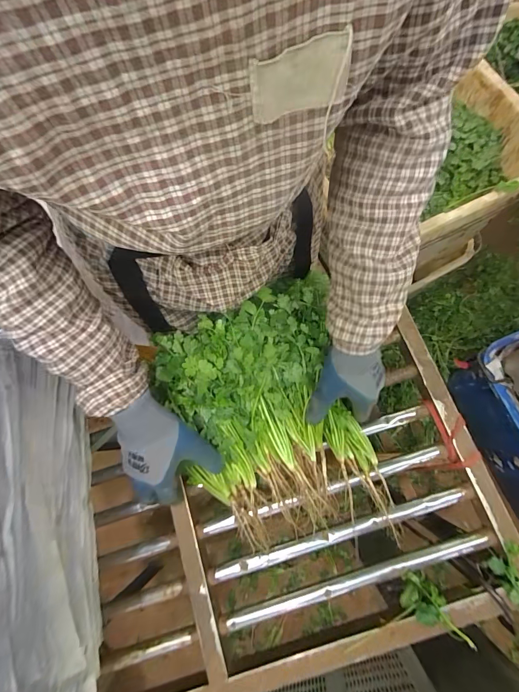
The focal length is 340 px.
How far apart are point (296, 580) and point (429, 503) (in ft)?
3.121

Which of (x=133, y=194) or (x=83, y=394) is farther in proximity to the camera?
(x=83, y=394)

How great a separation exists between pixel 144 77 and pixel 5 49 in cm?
6.1

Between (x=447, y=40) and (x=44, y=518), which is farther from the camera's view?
(x=44, y=518)

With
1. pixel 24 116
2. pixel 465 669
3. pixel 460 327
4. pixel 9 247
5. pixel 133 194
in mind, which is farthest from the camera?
pixel 460 327

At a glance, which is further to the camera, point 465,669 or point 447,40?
point 465,669

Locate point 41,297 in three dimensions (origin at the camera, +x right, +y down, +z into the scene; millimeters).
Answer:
(-216, -48, 334)

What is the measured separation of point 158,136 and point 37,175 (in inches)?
2.96

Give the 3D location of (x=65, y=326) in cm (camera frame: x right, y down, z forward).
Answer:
(-19.6, -2.0, 34.0)

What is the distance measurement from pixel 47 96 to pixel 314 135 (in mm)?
164

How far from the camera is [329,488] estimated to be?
1.574 feet

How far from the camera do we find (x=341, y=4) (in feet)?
0.589

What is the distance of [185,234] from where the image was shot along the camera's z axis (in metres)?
0.276

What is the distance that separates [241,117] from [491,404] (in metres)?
1.104

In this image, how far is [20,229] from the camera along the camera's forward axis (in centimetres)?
31.7

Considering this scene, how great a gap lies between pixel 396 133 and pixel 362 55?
124 mm

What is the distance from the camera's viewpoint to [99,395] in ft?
1.208

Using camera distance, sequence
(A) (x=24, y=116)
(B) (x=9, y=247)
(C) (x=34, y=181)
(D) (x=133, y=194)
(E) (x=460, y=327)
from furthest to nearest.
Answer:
(E) (x=460, y=327)
(B) (x=9, y=247)
(D) (x=133, y=194)
(C) (x=34, y=181)
(A) (x=24, y=116)

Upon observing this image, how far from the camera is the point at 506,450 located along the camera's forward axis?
997mm

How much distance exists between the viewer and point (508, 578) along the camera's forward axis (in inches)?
16.78

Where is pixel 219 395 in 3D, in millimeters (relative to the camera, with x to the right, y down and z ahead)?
(-57, 70, 475)

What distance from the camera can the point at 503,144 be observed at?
808 mm

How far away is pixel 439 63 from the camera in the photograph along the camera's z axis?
27.1 centimetres
